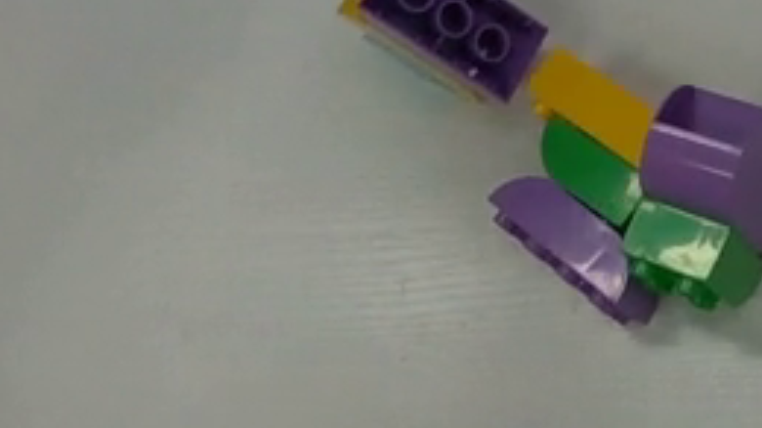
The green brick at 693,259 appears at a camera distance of 0.35 metres.
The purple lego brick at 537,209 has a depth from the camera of 0.39 metres.
